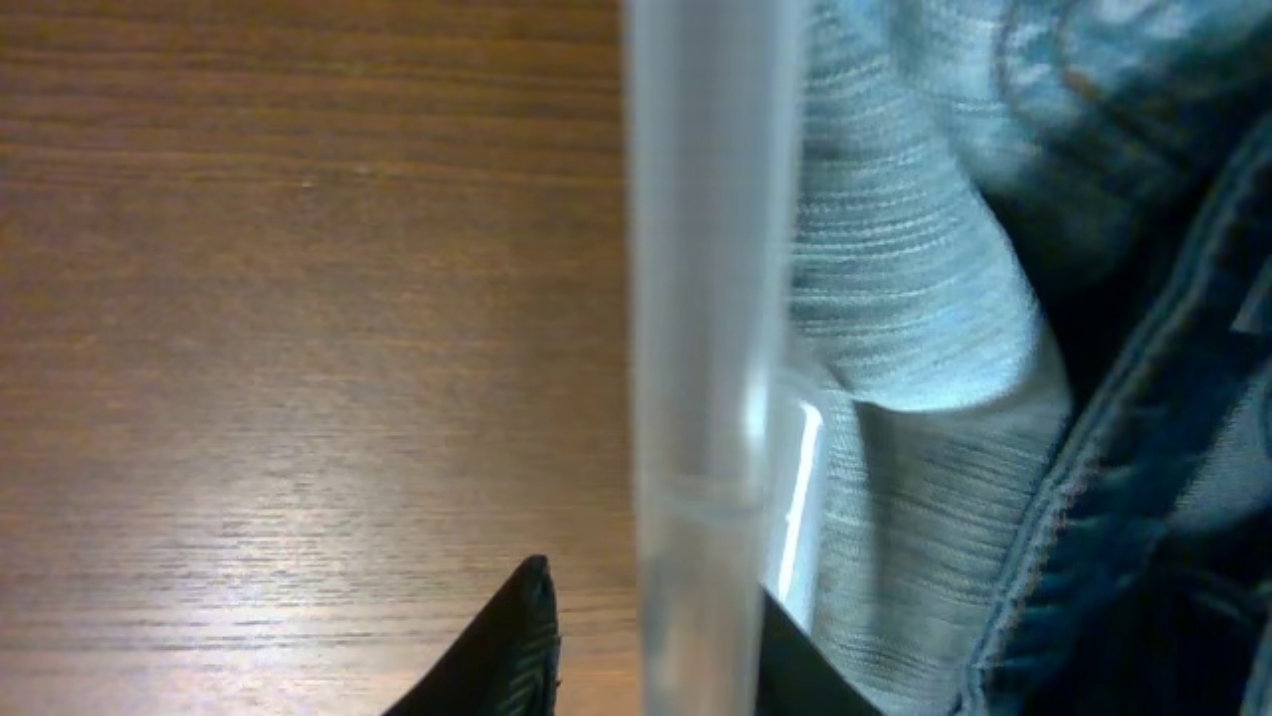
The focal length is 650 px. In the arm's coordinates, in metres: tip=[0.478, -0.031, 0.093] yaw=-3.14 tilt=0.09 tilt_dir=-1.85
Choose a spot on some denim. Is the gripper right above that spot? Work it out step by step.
Denim: pixel (915, 299)
Going straight down, the gripper lands at: (627, 347)
Error right in the image ≈ 0.078 m
Error up in the image ≈ 0.018 m
Image right, in the arm's axes = (cos(yaw), sin(yaw)) = (cos(-3.14), sin(-3.14)) = (-1.000, -0.002)
Image up, in the arm's axes = (-sin(yaw), cos(yaw)) = (0.002, -1.000)
Move = error right · image right + error up · image up = 0.078 · (-1.000, -0.002) + 0.018 · (0.002, -1.000) = (-0.078, -0.018) m
New position = tip + move = (0.478, -0.031) + (-0.078, -0.018) = (0.400, -0.049) m
Length of the move = √((-0.078)² + (-0.018)²) = 0.080 m
Lined up (within 0.02 m)? 0.080 ≥ 0.02, so no
